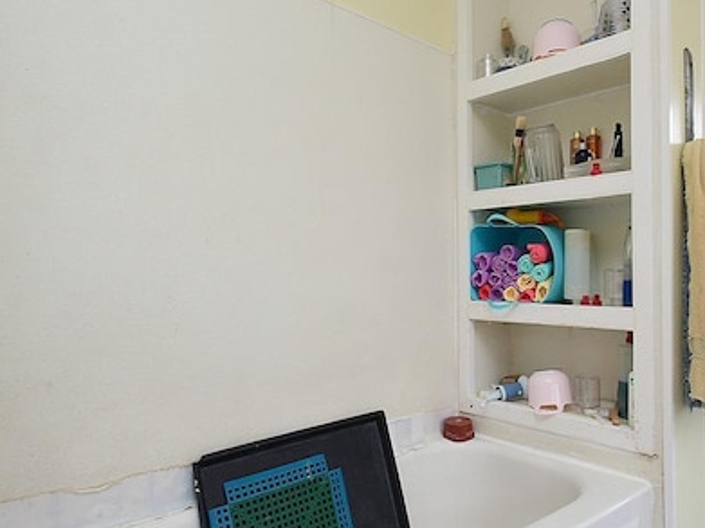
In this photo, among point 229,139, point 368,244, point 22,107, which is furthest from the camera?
point 368,244

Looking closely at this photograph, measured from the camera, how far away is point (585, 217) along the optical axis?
1492 millimetres

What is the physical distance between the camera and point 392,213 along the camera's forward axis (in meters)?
1.45

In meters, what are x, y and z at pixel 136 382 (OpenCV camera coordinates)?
(-0.42, 0.23, 1.06)

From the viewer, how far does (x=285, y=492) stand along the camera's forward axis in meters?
1.16

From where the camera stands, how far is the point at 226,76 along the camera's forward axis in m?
1.17

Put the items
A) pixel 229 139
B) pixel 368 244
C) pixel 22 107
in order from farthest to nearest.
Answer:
pixel 368 244
pixel 229 139
pixel 22 107

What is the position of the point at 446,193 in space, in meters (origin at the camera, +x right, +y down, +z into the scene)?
(0.30, -0.22, 1.59)

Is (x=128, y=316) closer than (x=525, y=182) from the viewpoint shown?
Yes

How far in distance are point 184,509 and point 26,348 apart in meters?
0.44

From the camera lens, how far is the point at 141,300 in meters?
1.07

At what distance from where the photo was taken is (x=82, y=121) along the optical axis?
39.9 inches

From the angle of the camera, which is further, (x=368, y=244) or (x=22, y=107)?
(x=368, y=244)

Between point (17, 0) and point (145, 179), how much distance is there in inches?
13.7

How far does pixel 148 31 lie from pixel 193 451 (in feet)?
2.84

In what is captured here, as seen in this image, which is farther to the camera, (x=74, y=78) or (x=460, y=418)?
(x=460, y=418)

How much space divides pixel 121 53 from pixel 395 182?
0.72m

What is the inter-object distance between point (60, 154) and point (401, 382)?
97cm

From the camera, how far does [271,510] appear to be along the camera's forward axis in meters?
1.13

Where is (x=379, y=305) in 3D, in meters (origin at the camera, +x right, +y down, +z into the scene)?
(0.08, 0.12, 1.42)

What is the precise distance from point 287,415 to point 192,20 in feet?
2.97

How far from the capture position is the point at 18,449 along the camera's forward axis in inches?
37.4

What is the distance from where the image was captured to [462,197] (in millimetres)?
1579
